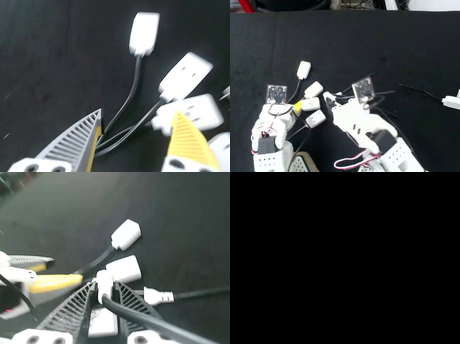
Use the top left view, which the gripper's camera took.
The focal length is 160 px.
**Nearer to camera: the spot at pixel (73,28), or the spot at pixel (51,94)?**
the spot at pixel (51,94)

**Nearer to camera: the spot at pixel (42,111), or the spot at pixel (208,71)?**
the spot at pixel (208,71)

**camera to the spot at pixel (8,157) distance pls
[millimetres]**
184 mm

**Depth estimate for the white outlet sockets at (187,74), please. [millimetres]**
174 mm

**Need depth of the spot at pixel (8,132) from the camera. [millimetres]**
195 mm

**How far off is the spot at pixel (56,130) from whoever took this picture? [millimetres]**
188 mm

